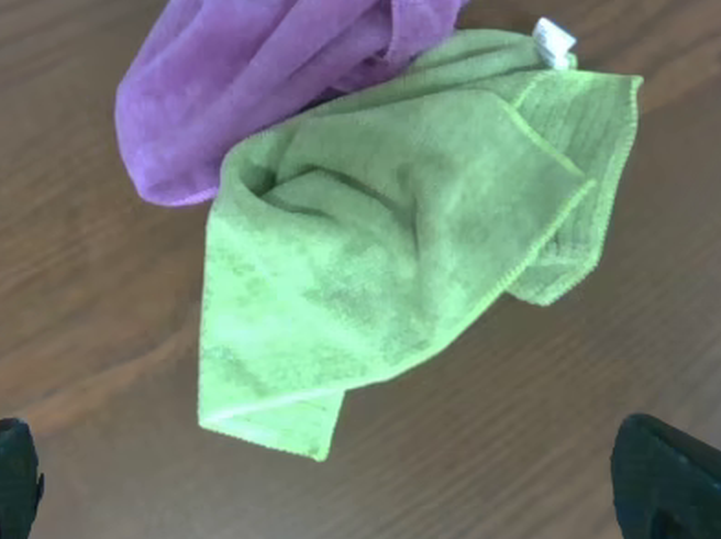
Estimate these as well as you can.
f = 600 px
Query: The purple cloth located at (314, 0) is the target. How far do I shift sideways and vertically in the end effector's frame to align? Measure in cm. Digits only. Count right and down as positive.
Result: [-0.2, -6.0]
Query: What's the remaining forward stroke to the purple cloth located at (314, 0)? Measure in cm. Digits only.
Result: 23.5
